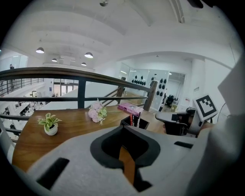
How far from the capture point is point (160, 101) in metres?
3.01

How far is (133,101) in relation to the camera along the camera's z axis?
334.4 centimetres

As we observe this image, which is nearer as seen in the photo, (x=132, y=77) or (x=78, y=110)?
(x=78, y=110)

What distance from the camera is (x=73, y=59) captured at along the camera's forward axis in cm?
318.5

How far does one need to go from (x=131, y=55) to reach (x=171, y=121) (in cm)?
257.0

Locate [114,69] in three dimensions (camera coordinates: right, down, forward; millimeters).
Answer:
(-412, -1608, 3152)

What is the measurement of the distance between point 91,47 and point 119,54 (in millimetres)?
2457

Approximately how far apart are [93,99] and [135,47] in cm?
250.9

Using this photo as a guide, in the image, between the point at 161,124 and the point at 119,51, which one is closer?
the point at 161,124

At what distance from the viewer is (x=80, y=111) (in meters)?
0.35

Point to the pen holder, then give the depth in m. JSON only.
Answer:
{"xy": [135, 122], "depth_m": 0.245}

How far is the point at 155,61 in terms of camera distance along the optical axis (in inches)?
120.29

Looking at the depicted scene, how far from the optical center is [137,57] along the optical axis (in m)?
2.06

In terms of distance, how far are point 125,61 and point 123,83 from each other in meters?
3.62

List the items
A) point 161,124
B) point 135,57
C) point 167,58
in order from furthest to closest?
point 167,58, point 135,57, point 161,124

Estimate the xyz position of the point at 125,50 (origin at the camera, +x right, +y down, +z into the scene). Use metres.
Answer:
(0.148, -2.166, 2.213)

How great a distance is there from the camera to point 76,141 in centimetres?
4.8

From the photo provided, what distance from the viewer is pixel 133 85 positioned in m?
0.81
